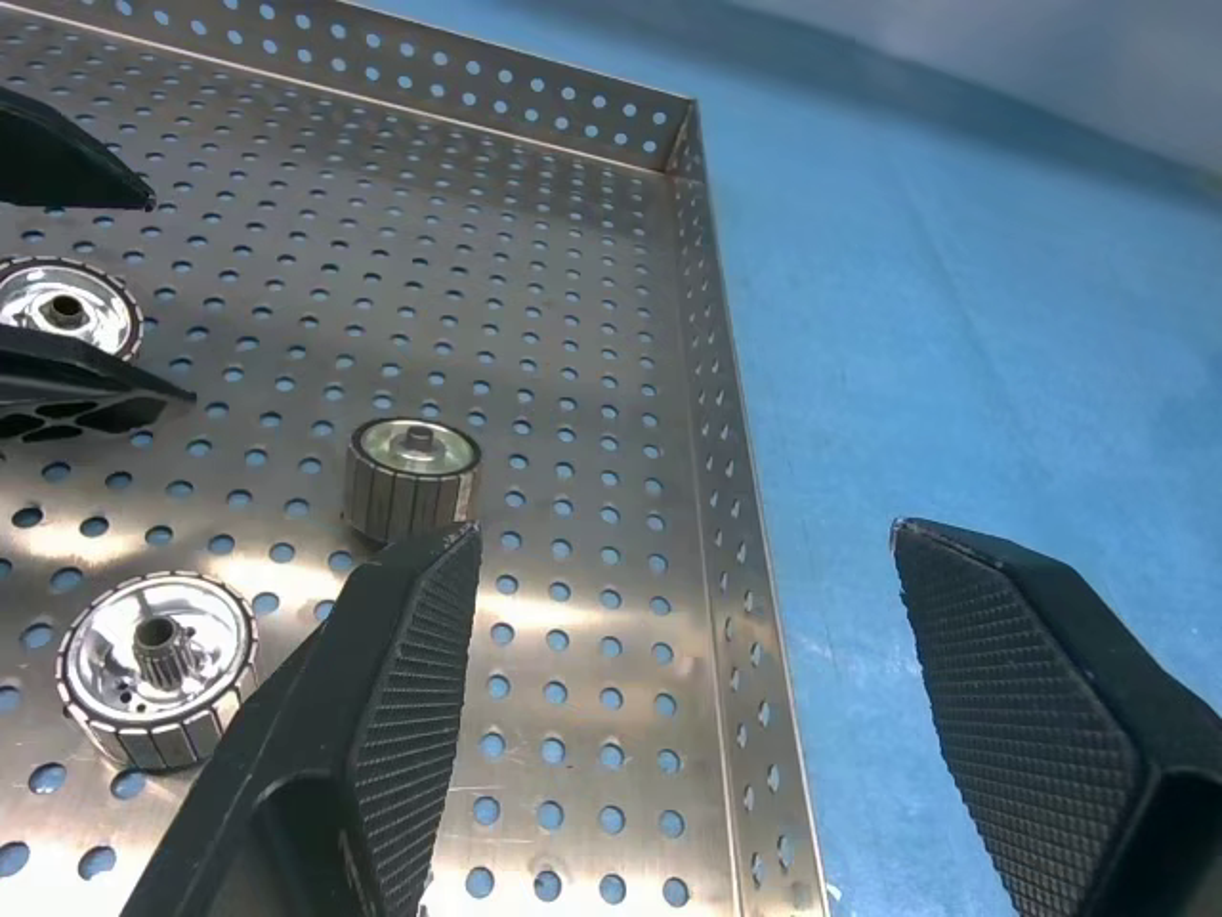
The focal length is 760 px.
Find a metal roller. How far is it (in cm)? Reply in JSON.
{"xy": [413, 469], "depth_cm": 21.0}
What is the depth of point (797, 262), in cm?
43.0
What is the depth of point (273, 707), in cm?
6.6
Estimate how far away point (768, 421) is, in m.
0.332
